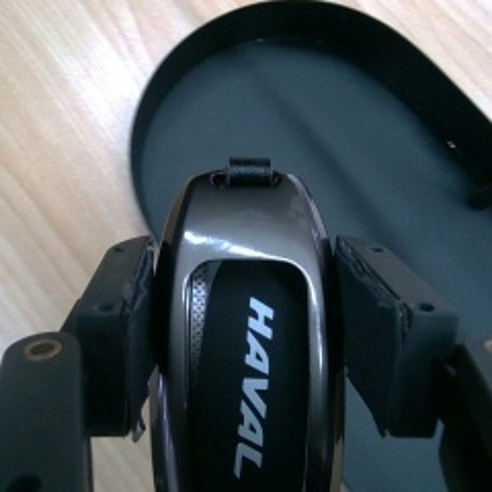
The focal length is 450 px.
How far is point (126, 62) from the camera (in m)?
0.239
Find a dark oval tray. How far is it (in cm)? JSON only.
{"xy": [296, 87], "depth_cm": 23.5}
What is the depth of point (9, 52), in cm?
24.1
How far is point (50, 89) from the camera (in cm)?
23.7
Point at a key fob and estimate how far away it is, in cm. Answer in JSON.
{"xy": [247, 386], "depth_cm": 8.3}
